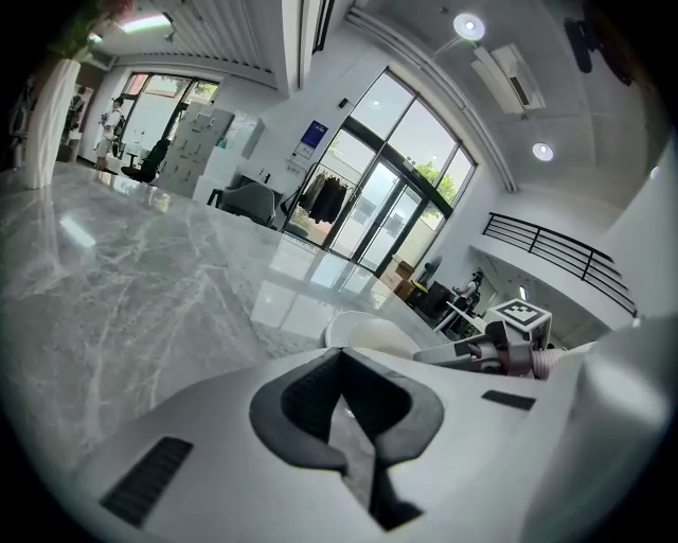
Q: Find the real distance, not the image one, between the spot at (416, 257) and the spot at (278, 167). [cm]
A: That's roughly 379.4 cm.
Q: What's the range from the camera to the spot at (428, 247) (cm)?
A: Approximately 393.2 cm.
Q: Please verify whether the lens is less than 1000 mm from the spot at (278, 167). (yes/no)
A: No.
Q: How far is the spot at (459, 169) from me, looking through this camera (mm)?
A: 3220 mm from the camera.
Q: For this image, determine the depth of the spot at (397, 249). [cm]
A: It's about 377.3 cm away.
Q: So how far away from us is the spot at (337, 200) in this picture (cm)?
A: Around 264.4 cm.
